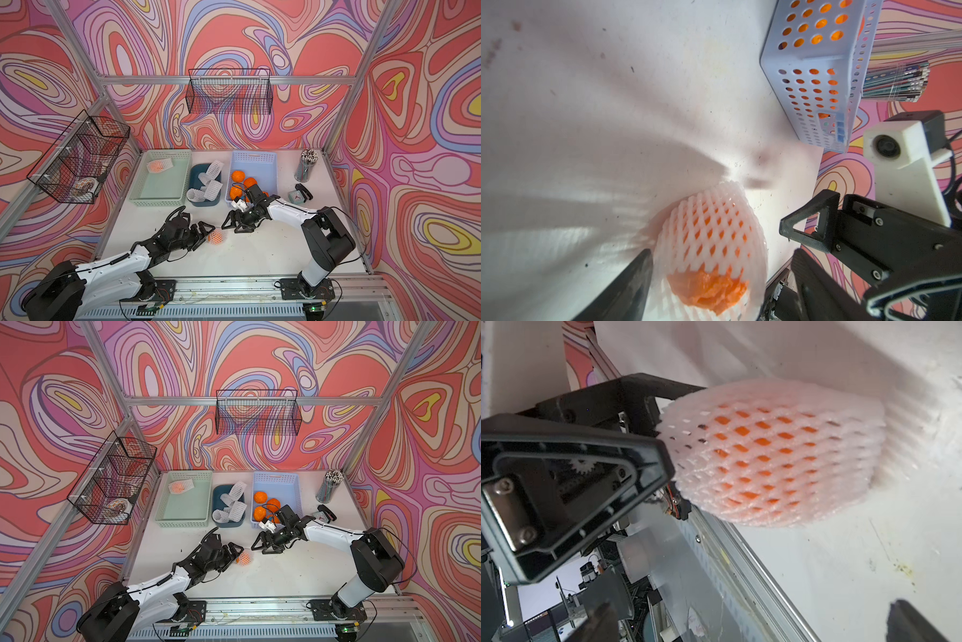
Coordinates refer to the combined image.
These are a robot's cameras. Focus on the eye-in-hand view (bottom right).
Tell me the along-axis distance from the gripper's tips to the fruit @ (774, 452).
5.3 centimeters.
